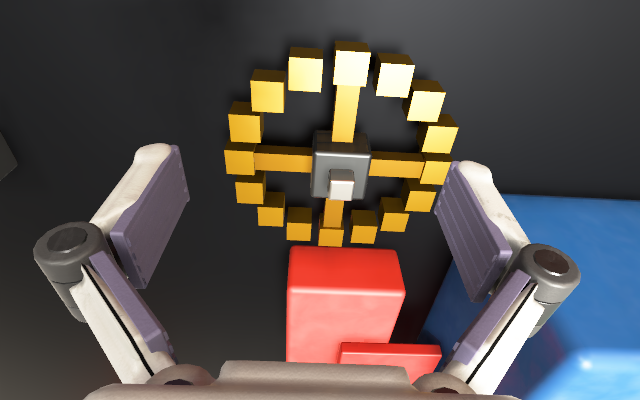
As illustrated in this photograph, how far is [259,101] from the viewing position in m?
0.319

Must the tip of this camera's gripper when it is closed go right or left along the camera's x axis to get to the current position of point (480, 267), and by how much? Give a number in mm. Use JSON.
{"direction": "right", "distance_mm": 49}

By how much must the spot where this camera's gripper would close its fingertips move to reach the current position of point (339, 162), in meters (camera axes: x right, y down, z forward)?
(0.020, -0.027, 0.204)

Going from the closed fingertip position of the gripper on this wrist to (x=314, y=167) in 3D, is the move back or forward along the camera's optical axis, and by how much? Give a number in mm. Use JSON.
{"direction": "forward", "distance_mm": 208}

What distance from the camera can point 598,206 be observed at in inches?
16.84

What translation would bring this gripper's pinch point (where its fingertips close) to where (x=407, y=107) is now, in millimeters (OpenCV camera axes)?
(82, -77, 196)

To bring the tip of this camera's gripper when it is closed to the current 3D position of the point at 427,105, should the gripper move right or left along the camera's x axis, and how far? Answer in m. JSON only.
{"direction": "right", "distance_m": 0.098}

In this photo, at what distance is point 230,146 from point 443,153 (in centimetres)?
21.7

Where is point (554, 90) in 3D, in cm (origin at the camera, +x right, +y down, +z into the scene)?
(23.7, -11.1, 36.4)

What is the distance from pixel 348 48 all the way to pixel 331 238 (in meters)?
0.215

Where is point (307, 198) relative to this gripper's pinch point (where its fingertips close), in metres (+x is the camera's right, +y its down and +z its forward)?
(-0.014, 0.006, 0.315)

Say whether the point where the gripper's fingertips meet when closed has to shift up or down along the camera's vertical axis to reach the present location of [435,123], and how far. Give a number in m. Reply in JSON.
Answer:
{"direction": "up", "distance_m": 0.064}

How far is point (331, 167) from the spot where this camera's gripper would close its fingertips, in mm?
209

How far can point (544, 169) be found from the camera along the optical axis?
426mm

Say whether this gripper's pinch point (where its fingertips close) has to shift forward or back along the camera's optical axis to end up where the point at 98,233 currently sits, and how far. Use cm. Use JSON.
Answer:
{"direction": "back", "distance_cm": 4.5}

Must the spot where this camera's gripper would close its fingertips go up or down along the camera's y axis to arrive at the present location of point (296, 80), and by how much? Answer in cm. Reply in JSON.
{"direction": "up", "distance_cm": 9.4}

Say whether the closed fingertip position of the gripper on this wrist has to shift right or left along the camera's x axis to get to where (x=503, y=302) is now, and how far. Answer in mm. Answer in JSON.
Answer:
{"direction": "right", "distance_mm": 45}

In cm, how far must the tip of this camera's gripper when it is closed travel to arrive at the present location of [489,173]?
6.1

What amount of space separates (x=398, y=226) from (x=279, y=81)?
0.211 meters

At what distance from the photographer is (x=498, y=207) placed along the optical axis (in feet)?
0.360
